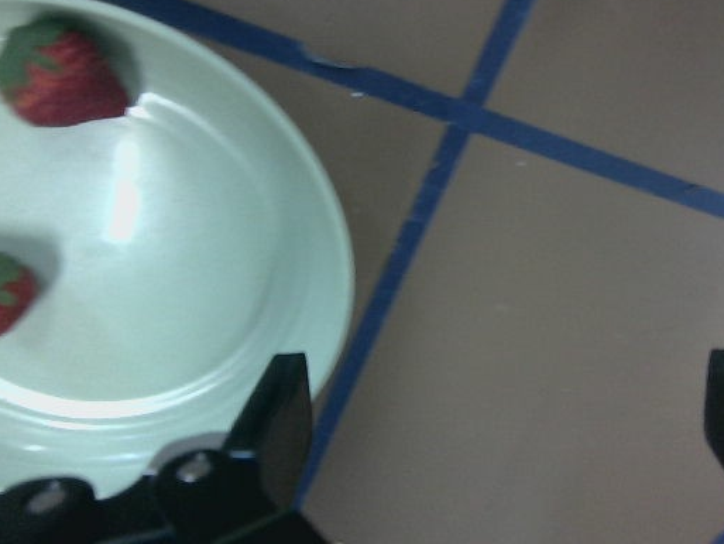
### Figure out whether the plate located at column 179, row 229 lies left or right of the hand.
left

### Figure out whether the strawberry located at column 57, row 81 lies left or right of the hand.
left

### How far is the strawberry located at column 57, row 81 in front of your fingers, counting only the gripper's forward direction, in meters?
0.055 meters

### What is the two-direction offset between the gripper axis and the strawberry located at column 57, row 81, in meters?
0.137 meters to the left, then 0.066 meters up

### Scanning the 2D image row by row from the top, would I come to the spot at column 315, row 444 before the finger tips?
no

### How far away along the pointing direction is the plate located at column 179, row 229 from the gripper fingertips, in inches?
3.5 inches

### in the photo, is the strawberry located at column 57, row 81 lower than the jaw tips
no

